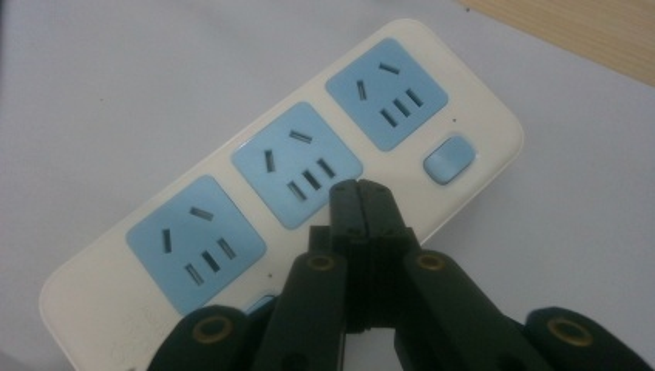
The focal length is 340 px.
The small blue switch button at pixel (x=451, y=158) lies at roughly 11.7cm from the camera.
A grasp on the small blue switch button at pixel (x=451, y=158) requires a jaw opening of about 1.1cm.
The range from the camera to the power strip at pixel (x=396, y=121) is 12.0cm.
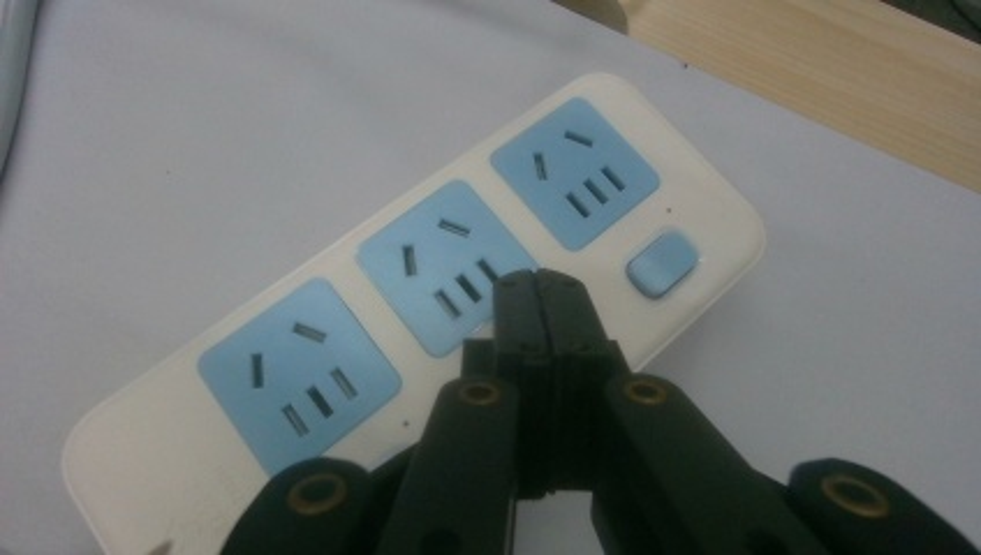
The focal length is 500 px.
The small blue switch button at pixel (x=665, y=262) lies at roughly 12.5cm from the camera.
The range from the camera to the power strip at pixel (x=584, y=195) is 13.0cm.
